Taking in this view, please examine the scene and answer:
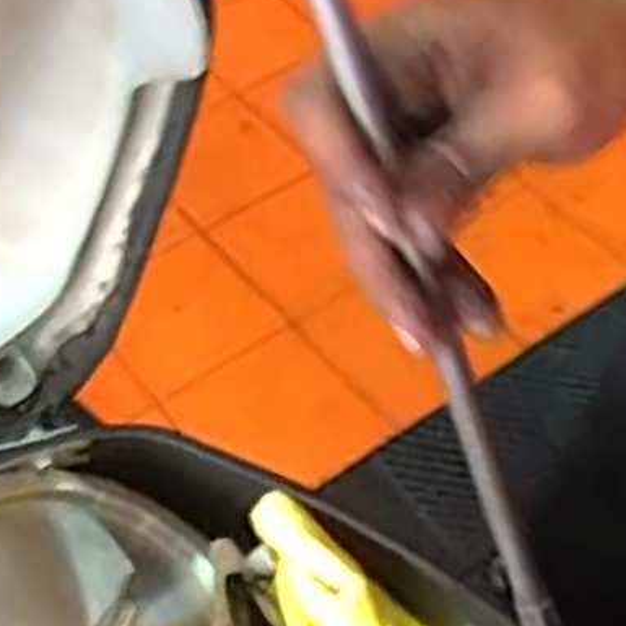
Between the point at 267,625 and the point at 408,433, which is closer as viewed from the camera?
the point at 267,625

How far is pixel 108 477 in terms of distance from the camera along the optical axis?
0.60m

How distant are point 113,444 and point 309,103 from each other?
1.075 ft

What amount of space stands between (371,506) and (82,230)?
819 millimetres

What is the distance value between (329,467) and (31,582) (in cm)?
91.5

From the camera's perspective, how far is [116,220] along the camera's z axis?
0.61 metres

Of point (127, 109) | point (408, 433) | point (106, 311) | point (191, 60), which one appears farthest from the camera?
point (408, 433)

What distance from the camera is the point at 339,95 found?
0.32m

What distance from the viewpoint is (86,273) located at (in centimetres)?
63.5

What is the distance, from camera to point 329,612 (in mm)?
562

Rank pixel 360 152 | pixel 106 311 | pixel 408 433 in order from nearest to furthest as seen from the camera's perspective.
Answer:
pixel 360 152 → pixel 106 311 → pixel 408 433

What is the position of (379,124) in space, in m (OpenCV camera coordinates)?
(0.018, -0.052, 0.330)

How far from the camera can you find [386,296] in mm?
336

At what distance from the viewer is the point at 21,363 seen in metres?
0.66

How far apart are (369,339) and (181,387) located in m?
0.25

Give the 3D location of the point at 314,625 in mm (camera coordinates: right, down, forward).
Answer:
(0, 145, 569)

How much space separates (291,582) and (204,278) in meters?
0.86

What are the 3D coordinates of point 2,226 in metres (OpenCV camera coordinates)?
(-0.162, -0.045, 0.610)

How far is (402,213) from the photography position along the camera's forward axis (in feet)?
1.06

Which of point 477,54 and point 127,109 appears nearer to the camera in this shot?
point 477,54

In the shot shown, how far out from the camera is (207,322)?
1422mm

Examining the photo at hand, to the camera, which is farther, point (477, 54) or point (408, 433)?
point (408, 433)

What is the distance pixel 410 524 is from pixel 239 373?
0.27 metres
